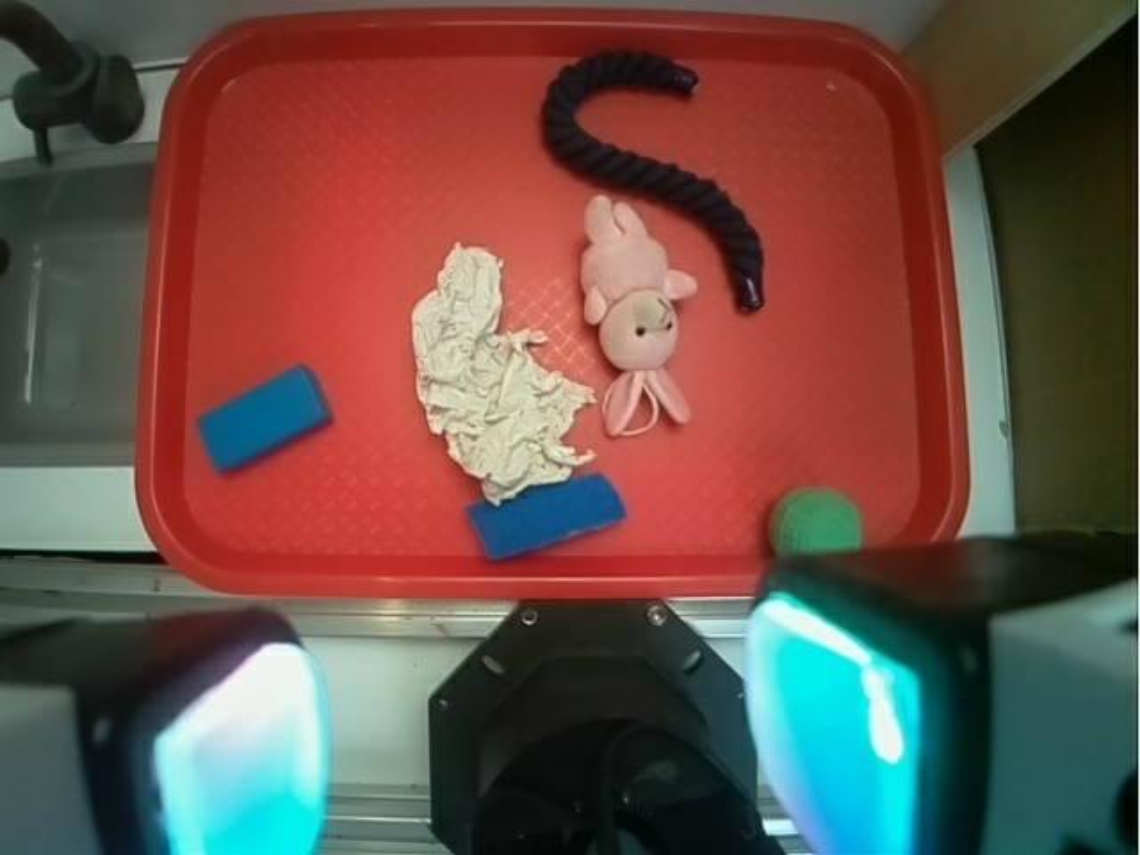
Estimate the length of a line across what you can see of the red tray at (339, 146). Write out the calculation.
Real size ≈ 41.9 cm
Edge pixels: (146, 304), (953, 304)
Size in the image = 953 − 146 = 807 px
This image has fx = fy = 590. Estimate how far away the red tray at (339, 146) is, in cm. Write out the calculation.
Depth = focal length × real size / size in the image = 590 × 41.9 / 807 = 30.6 cm
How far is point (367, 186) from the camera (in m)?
0.312
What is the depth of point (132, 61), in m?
0.319
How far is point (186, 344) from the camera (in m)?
0.302
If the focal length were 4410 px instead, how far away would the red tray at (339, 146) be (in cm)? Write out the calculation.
Depth = focal length × real size / size in the image = 4410 × 41.9 / 807 = 229.0 cm
